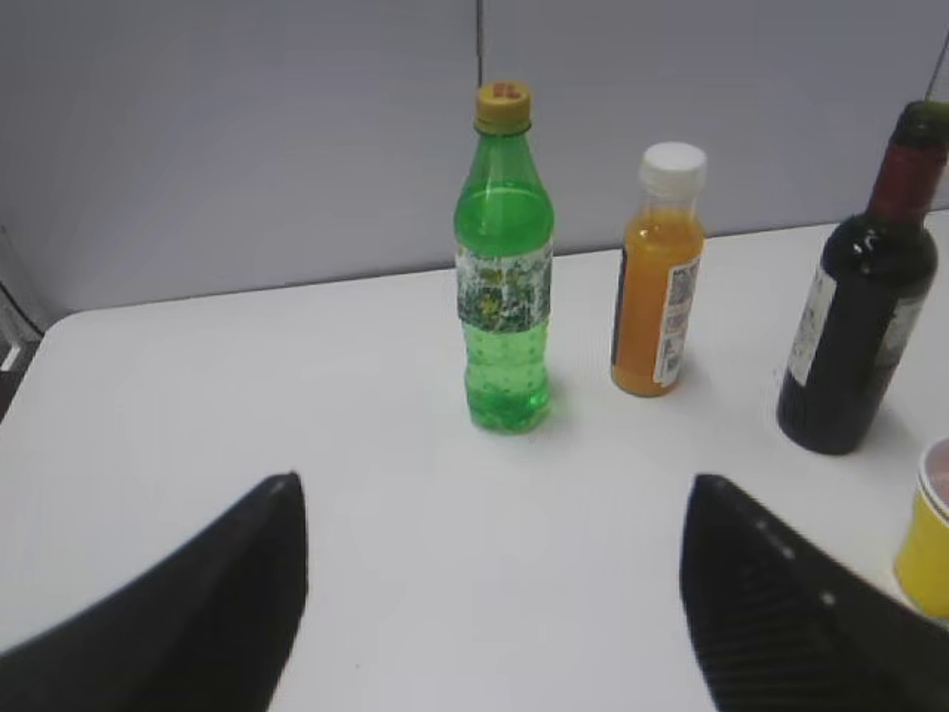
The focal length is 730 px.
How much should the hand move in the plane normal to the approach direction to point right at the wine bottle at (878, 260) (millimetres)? right: 203; down: 26
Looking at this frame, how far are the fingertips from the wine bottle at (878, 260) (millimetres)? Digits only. 338
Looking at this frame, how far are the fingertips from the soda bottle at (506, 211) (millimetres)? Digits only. 281
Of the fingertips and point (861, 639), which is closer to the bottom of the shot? point (861, 639)
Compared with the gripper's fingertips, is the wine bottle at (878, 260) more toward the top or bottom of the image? top
